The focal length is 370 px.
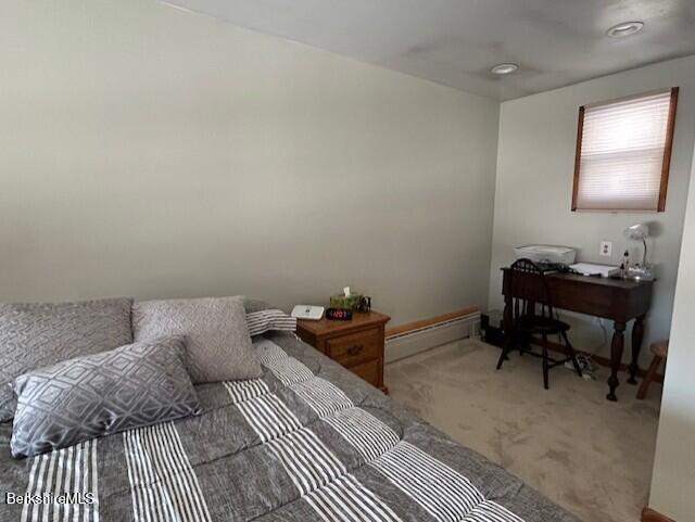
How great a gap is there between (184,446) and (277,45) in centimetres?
221

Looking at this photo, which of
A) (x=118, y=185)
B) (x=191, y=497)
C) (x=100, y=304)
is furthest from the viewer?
(x=118, y=185)

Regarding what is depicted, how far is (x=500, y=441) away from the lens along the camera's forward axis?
2047 mm

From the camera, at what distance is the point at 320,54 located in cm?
243

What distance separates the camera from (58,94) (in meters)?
1.69

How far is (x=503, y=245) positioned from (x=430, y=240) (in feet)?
3.10

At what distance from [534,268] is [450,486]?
2.32 m

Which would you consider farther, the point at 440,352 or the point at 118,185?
the point at 440,352

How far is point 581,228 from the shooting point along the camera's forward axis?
3.11 meters

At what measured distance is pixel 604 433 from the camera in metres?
2.12

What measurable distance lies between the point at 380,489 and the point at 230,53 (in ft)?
7.33

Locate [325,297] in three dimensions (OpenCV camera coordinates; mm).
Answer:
(-162, 268, 2684)

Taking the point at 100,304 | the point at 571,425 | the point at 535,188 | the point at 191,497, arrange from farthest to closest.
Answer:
1. the point at 535,188
2. the point at 571,425
3. the point at 100,304
4. the point at 191,497

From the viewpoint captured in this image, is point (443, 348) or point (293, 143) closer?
point (293, 143)

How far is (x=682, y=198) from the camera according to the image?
100 inches

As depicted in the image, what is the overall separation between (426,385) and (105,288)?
2.12m

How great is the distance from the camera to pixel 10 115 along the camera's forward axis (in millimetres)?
1604

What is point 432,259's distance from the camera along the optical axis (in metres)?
3.30

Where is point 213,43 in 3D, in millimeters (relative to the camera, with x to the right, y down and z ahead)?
(-740, -1198, 2035)

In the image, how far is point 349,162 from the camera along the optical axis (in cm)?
266

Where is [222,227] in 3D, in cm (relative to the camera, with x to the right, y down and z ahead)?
(-74, -20, 219)

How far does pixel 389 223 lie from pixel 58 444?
2.39 m
